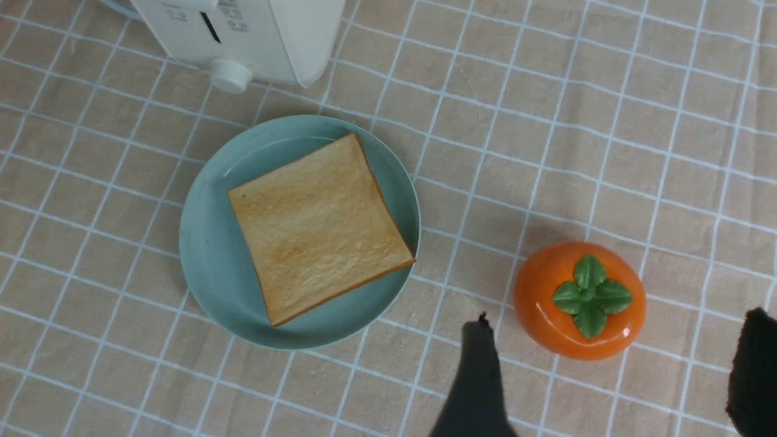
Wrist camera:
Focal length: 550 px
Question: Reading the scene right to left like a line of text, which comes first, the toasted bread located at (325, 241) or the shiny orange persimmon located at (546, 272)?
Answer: the shiny orange persimmon

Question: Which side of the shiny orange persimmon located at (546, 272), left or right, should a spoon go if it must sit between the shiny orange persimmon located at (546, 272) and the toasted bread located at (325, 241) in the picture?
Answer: left

